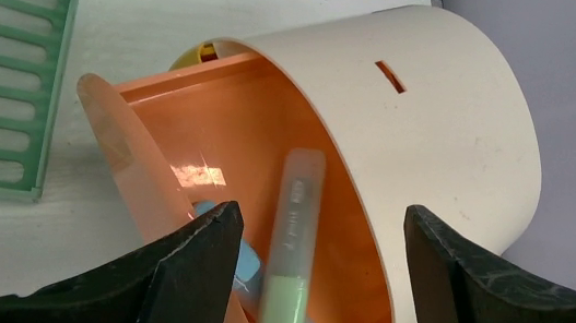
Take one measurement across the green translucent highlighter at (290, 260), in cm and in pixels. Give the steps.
Actual size ≈ 2.3 cm
Edge pixels: (269, 258), (312, 264)
Size in the image = sqrt((312 - 269)^2 + (264 - 258)^2) = 43 px
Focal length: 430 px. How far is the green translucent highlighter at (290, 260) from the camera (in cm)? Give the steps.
Distance = focal length * actual size / size in the image = 430 * 2.3 / 43 = 23.0 cm
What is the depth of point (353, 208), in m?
0.245
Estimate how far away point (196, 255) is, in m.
0.106
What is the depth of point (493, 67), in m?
0.279
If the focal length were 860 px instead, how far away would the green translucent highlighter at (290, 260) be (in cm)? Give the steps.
Distance = focal length * actual size / size in the image = 860 * 2.3 / 43 = 46.0 cm
